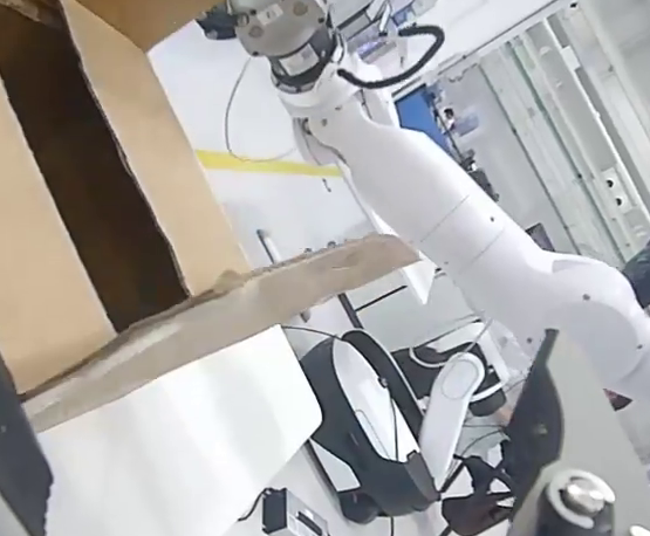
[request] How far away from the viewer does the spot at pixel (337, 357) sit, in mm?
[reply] 2052
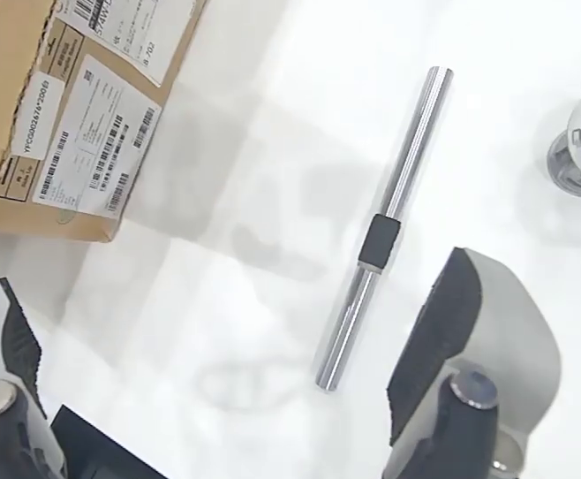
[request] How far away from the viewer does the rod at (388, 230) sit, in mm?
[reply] 287
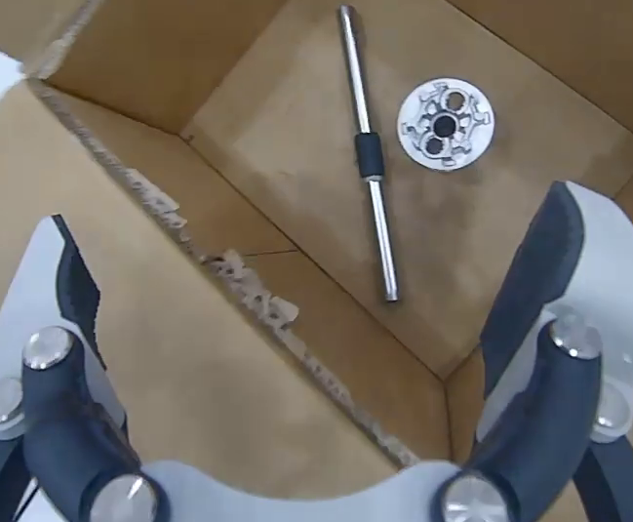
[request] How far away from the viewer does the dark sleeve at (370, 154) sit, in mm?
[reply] 338
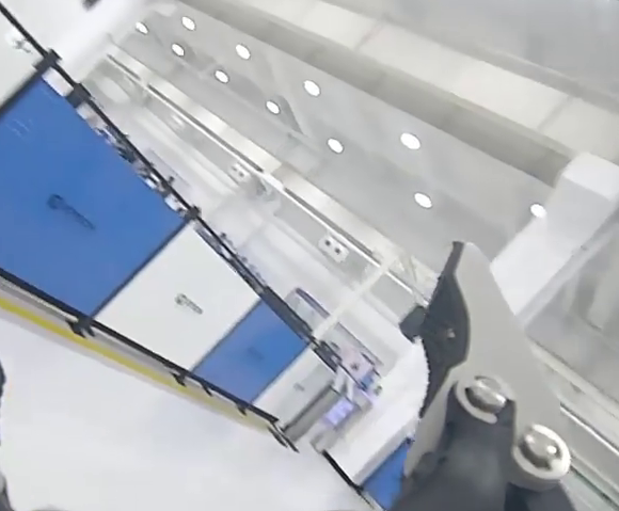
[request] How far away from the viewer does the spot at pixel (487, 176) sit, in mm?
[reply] 9332
